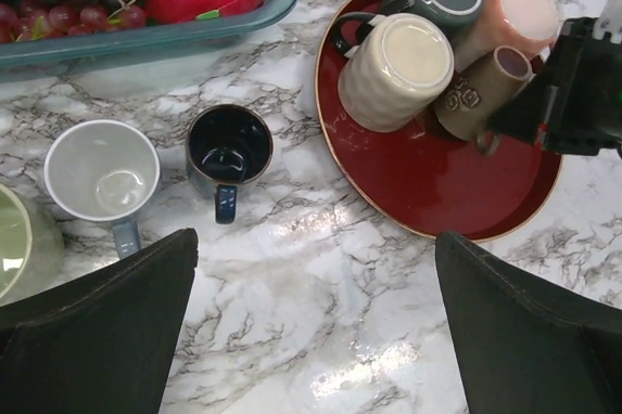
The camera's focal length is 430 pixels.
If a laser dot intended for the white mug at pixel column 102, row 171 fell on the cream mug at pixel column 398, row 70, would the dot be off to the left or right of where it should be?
Right.
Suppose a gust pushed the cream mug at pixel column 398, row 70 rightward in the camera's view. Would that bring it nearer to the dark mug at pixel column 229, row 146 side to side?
No.
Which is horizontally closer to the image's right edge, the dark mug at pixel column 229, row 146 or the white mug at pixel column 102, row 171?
The dark mug.
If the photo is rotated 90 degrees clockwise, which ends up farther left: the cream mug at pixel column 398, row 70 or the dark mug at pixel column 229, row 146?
The dark mug.
